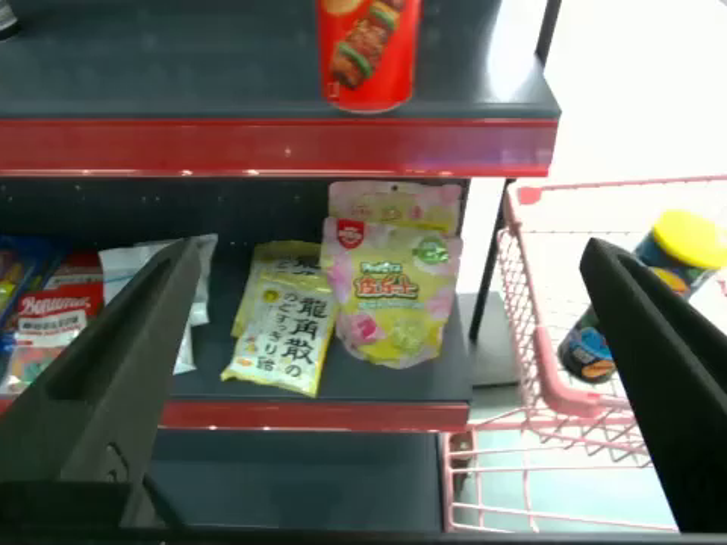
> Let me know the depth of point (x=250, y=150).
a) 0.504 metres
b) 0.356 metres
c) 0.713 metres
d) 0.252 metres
b
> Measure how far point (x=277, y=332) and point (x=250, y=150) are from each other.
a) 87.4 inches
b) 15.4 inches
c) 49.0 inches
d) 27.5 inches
b
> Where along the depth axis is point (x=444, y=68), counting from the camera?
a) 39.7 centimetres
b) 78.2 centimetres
a
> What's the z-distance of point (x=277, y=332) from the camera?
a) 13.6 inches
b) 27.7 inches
b
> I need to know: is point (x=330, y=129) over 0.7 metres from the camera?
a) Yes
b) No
b
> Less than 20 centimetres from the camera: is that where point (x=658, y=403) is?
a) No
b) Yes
b
